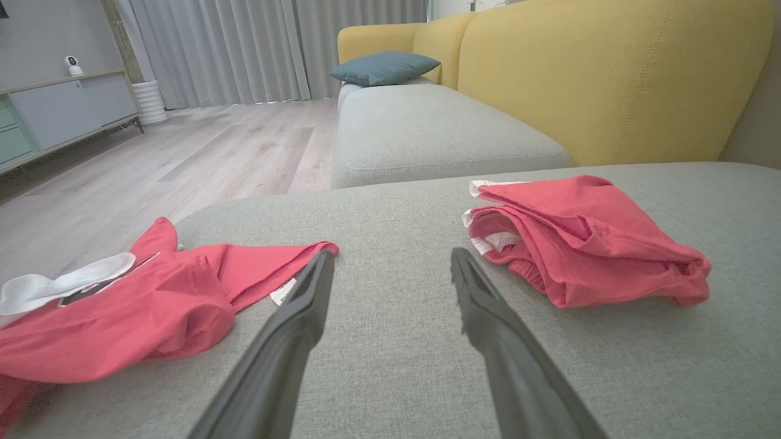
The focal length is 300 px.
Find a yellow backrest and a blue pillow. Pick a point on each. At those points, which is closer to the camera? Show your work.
Yellow backrest: at (625, 74), depth ≈ 57.5 cm
Blue pillow: at (388, 67), depth ≈ 158.2 cm
Depths: 57.5 < 158.2
Answer: yellow backrest
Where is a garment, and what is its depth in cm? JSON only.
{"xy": [568, 230], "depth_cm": 21.0}
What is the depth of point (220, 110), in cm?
315.4
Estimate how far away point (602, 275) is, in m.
0.202
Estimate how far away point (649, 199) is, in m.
0.366
